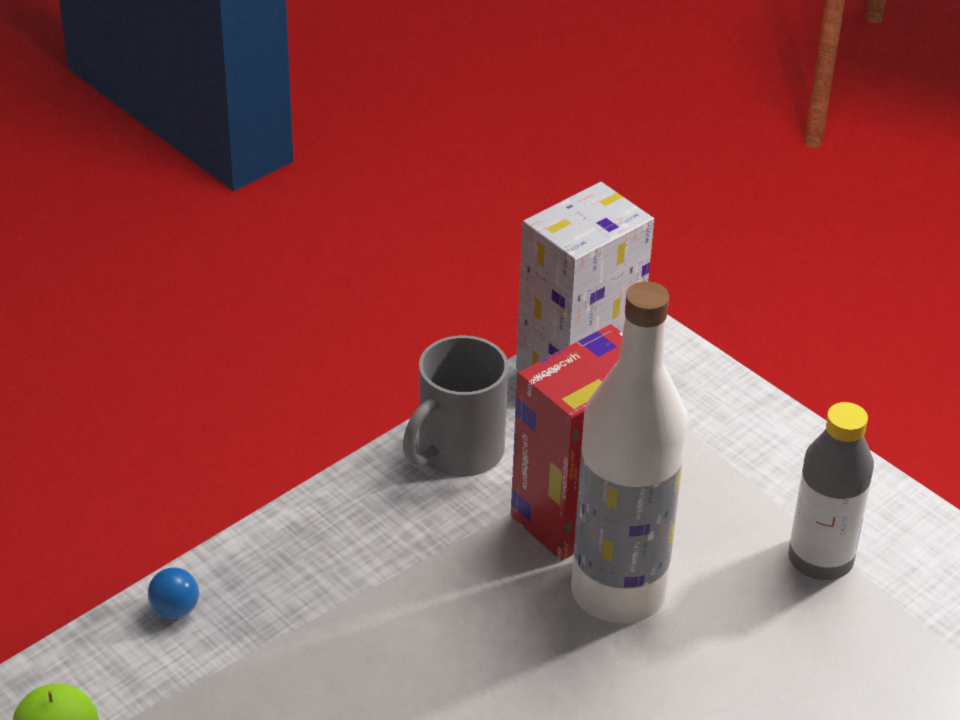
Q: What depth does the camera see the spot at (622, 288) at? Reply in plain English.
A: From the lens, the spot at (622, 288) is about 1.78 m away.
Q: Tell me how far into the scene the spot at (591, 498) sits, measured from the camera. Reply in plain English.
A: The depth of the spot at (591, 498) is 1.56 m.
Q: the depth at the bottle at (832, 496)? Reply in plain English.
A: Relative to the camera, the bottle at (832, 496) sits at a depth of 1.61 m.
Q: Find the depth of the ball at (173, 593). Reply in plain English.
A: The range from the camera to the ball at (173, 593) is 1.60 m.
